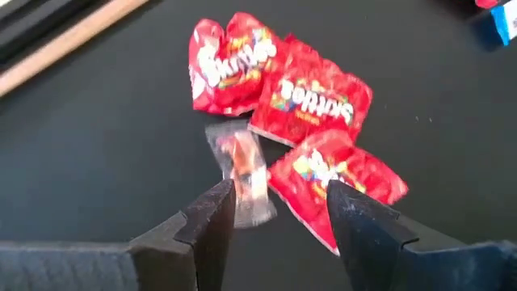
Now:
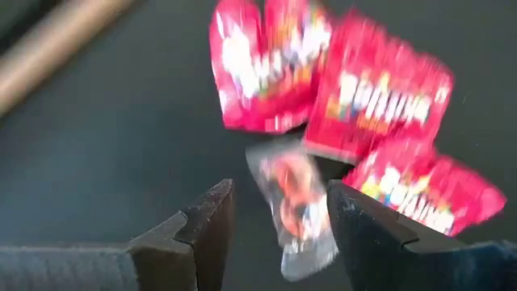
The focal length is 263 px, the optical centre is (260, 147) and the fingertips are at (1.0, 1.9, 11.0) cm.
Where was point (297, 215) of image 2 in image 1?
[242, 180]
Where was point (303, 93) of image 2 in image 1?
[253, 88]
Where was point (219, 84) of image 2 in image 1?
[192, 78]
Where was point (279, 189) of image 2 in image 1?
[230, 159]
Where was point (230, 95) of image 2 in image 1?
[199, 86]
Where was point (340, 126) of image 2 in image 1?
[281, 115]
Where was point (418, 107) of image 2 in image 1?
[344, 107]
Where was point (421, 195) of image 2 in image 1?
[340, 174]
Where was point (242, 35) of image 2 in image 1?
[210, 46]
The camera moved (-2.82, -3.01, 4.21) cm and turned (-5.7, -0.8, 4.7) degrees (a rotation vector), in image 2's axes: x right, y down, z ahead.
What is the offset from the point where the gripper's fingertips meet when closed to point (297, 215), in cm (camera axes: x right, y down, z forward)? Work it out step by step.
Same point in image 1: (242, 180)
Lens distortion: small
With the camera's turn undone = (242, 180) rotated by (5.7, 0.8, -4.7) degrees = (247, 155)
Parallax in y = 155 - 215 = -60 px
Pixels from centre = 155 - 147 = 8 px
Depth = (focal length · move down - pixels from centre · move ahead) / parallax = (263 · (-3.01) - 8 · 4.21) / (-60) = (-791.63 - 33.68) / (-60) = -825.31 / (-60) = 13.8 cm
Right of the camera = (x - centre x) · depth / focal length = (297 - 260) · 13.8 / 263 = 1.9 cm
Down from the camera = (y - centre y) · depth / focal length = (215 - 147) · 13.8 / 263 = 3.6 cm
Offset = (right, down, depth) - fingertips = (1.9, 3.6, 13.8) - (1.0, 1.9, 11.0) = (0.9, 1.7, 2.8) cm
If I closed now, would that point be between the fingertips? no
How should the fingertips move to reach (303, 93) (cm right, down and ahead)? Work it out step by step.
Same point in image 1: (253, 88)
Lens distortion: small
With the camera's turn undone = (253, 88) rotated by (5.7, 0.8, -4.7) degrees = (250, 61)
Parallax in x = 250 - 303 = -53 px
Pixels from centre = 250 - 260 = -10 px
Depth = (focal length · move right - pixels from centre · move ahead) / parallax = (263 · (-2.82) - (-10) · 4.21) / (-53) = (-741.66 - (-42.1)) / (-53) = -699.56 / (-53) = 13.2 cm
Right of the camera = (x - centre x) · depth / focal length = (303 - 260) · 13.2 / 263 = 2.2 cm
Down from the camera = (y - centre y) · depth / focal length = (93 - 147) · 13.2 / 263 = -2.7 cm
Offset = (right, down, depth) - fingertips = (2.2, -2.7, 13.2) - (1.0, 1.9, 11.0) = (1.2, -4.6, 2.2) cm
If I closed now, would that point be between the fingertips? no
